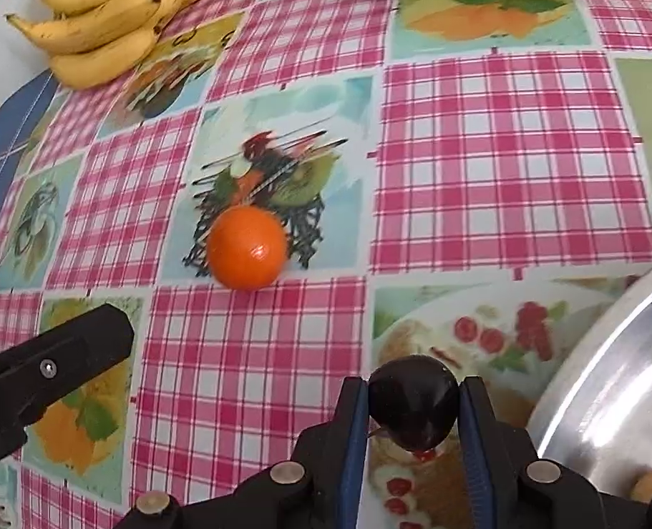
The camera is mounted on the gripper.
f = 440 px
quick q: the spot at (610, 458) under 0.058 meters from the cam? no
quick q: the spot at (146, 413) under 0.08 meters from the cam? no
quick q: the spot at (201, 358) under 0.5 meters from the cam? yes
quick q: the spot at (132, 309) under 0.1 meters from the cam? no
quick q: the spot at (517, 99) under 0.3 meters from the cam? yes
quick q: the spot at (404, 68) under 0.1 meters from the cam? no
